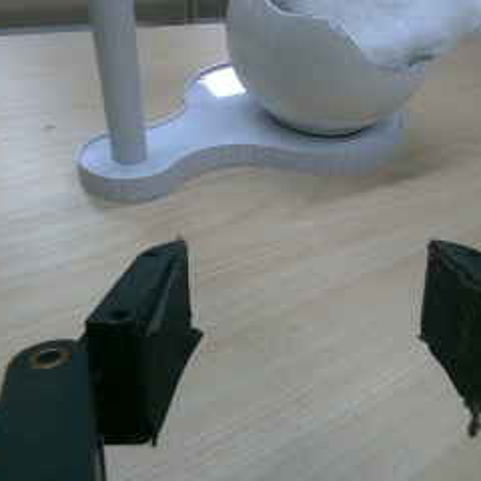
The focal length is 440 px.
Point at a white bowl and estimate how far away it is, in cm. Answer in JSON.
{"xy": [305, 73], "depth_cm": 24.3}
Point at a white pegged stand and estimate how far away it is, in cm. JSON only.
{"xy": [139, 159], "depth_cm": 24.6}
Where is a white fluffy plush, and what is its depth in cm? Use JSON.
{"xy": [403, 31], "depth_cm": 25.4}
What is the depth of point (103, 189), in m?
0.236
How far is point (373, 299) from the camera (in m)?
0.204
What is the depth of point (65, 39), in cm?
42.6
